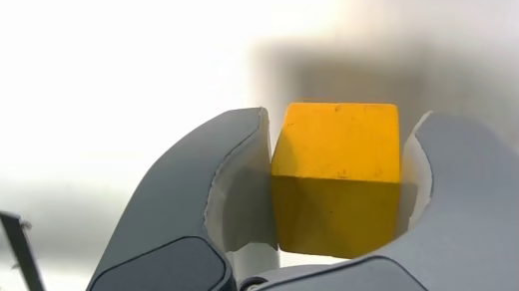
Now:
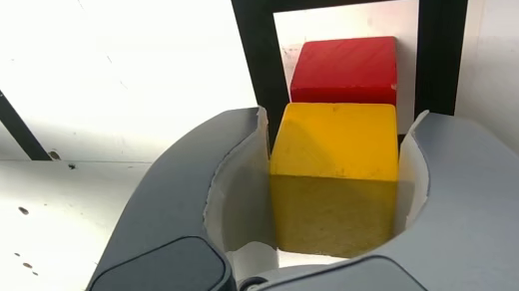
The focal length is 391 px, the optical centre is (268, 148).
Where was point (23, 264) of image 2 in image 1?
out of view
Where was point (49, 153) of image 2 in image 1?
out of view
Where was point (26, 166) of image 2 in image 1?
out of view
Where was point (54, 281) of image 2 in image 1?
out of view
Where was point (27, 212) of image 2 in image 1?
out of view
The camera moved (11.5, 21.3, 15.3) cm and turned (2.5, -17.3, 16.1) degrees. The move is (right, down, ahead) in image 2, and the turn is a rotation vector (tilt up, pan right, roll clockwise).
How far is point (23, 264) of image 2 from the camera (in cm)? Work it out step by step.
In image 1: out of view, so can't triangulate
Depth ≈ 42.7 cm
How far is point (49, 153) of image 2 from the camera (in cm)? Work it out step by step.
In image 1: out of view, so can't triangulate
Depth ≈ 28.1 cm
